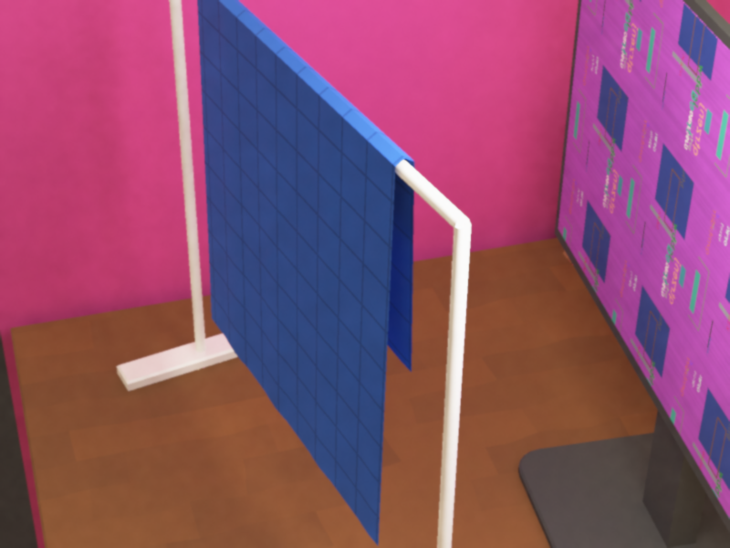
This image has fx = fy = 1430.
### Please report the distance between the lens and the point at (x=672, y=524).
1.1m

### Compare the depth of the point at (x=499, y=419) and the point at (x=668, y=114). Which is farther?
the point at (x=499, y=419)

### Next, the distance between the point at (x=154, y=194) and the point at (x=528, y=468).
0.5m

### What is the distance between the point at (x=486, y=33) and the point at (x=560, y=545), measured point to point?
0.5m

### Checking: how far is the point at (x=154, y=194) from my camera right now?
1.4m

